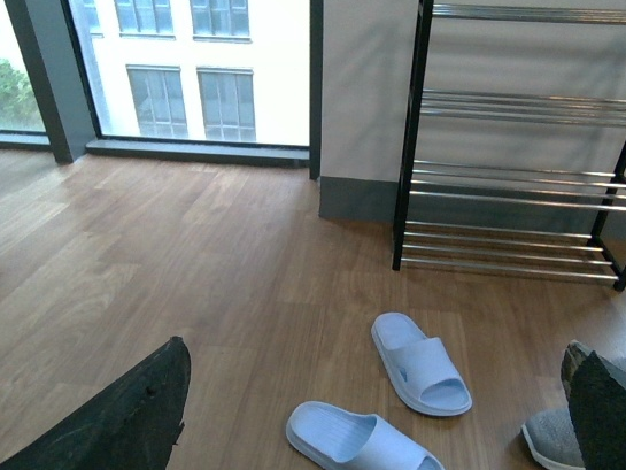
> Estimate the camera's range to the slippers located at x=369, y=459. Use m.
approximately 0.545 m
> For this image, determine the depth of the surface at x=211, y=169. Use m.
approximately 1.515 m
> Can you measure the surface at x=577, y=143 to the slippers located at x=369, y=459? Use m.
approximately 0.767 m
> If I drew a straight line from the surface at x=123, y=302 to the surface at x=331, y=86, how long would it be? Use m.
approximately 0.606 m
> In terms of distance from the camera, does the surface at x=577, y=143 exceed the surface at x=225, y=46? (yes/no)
no
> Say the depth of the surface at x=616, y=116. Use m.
approximately 0.855 m
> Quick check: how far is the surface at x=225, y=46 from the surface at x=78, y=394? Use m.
approximately 1.331 m
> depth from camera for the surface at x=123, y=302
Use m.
approximately 0.913 m
